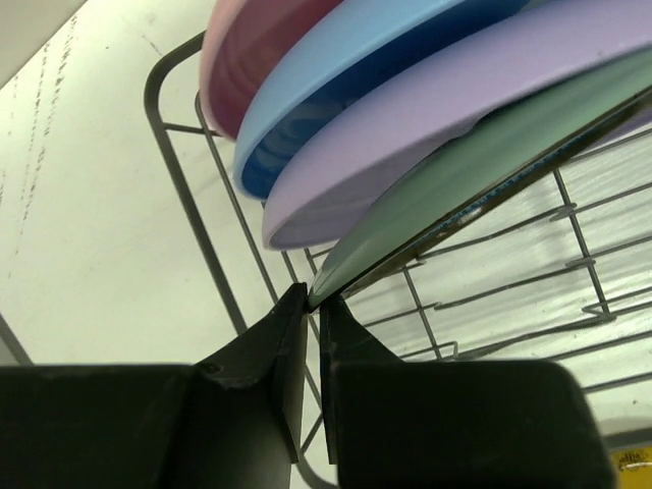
Report the depth value at the surface at <174, 36>. No need to be exact.
Approx. 312 millimetres.

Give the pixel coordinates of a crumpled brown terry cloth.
No crumpled brown terry cloth visible.

Need depth of the pink plate from the camera. No need to be exact.
Approx. 135 millimetres.

